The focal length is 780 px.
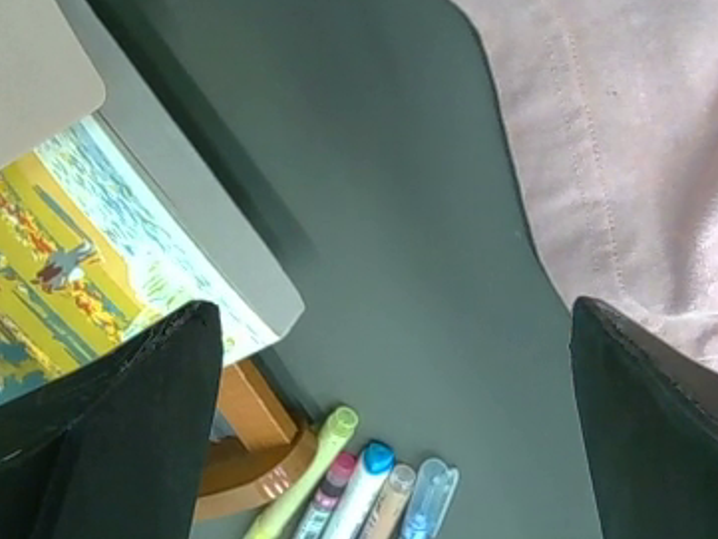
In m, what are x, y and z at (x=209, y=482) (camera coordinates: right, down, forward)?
(-0.057, 0.082, 0.307)

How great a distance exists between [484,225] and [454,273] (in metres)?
0.022

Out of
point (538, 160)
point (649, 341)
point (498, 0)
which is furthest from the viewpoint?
point (538, 160)

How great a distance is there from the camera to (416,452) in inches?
12.40

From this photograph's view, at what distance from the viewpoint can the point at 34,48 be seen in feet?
0.689

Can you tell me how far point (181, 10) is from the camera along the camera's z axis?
25.1 centimetres

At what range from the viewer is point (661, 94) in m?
0.200

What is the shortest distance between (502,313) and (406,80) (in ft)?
0.288

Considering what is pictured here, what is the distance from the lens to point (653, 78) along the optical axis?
199 millimetres

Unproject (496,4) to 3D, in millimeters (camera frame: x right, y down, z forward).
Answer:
(36, -69, 197)

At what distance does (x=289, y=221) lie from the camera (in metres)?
0.279

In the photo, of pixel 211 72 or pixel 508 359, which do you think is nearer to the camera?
pixel 211 72

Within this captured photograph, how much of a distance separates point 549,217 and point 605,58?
0.183 ft

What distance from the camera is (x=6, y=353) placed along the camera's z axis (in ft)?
0.932

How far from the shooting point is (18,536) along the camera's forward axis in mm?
75

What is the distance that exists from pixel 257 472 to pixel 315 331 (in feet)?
0.184

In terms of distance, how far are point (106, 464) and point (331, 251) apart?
18.8 centimetres

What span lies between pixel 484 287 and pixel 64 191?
0.139 meters

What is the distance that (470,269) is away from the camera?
266mm

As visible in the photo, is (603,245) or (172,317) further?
(603,245)

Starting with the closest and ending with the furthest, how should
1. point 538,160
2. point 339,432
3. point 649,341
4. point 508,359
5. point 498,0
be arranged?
point 649,341, point 498,0, point 538,160, point 508,359, point 339,432

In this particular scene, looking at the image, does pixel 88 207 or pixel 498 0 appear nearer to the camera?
pixel 498 0

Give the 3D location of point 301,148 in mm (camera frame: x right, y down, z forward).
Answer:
(-19, -41, 263)
